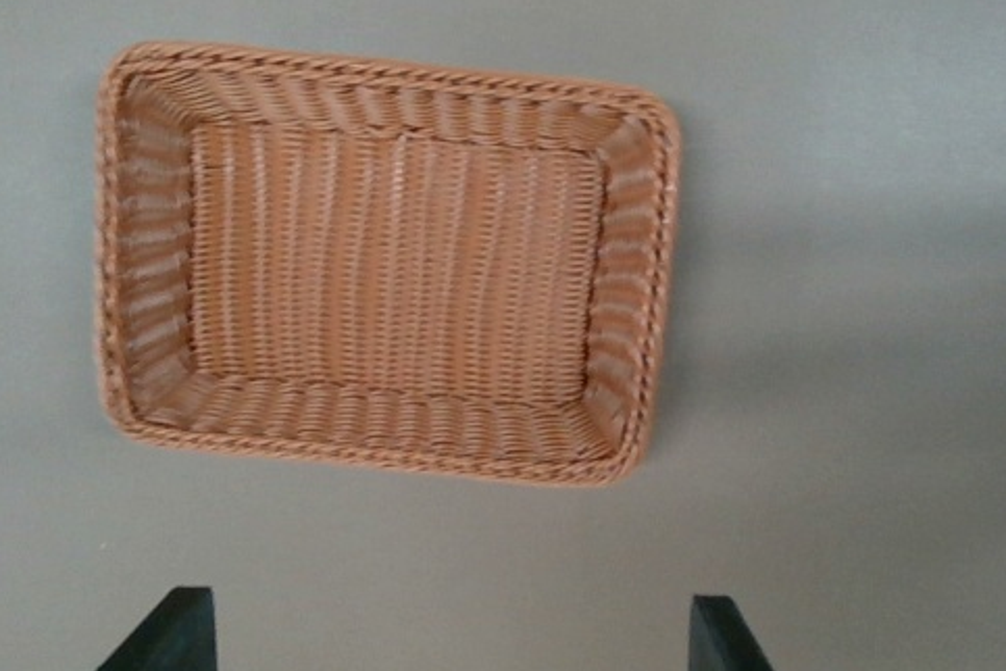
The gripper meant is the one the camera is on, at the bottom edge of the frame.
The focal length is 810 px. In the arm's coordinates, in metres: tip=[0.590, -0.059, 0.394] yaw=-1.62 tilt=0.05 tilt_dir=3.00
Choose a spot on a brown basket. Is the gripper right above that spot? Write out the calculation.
Brown basket: at (386, 261)
Going straight down, the gripper lands at: (492, 347)
Error right in the picture: about -0.070 m
Error up in the picture: about 0.061 m
Picture right, in the arm's axes = (cos(yaw), sin(yaw)) = (cos(-1.62), sin(-1.62)) = (-0.049, -0.999)
Picture up, in the arm's axes = (-sin(yaw), cos(yaw)) = (0.999, -0.049)
Move = error right * picture right + error up * picture up = -0.070 * (-0.049, -0.999) + 0.061 * (0.999, -0.049) = (0.064, 0.067) m
New position = tip + move = (0.590, -0.059) + (0.064, 0.067) = (0.654, 0.008) m
Distance to move = sqrt(0.064^2 + 0.067^2) = 0.093 m
Lined up (within 0.02 m)? 0.093 >= 0.02, so no
